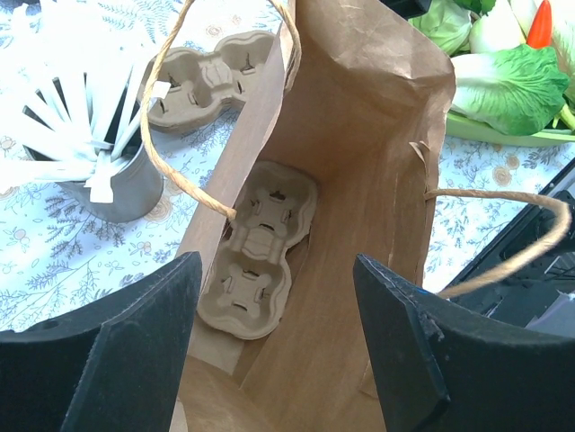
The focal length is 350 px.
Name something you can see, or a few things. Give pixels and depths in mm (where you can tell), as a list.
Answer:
- cardboard carrier [260, 261]: 449 mm
- bag [359, 153]

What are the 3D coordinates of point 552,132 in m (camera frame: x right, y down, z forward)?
(0.429, -0.136, 0.549)

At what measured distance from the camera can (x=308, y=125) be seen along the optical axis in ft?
1.129

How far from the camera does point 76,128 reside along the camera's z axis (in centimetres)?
34.0

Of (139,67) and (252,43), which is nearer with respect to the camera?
(139,67)

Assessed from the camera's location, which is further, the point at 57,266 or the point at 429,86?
the point at 57,266

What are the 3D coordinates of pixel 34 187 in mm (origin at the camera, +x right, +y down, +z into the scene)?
(-302, -39, 428)

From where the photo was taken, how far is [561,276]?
22.85 inches

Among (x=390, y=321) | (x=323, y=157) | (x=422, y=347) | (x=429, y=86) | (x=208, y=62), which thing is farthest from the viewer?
(x=208, y=62)

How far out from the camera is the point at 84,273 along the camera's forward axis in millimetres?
420

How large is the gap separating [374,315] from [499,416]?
64mm

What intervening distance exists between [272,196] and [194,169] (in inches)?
4.48

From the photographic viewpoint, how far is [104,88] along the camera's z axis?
31.8cm

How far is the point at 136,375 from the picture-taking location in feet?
0.282

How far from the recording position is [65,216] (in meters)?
0.429

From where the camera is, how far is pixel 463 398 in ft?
0.207

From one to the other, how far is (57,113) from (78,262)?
182 mm
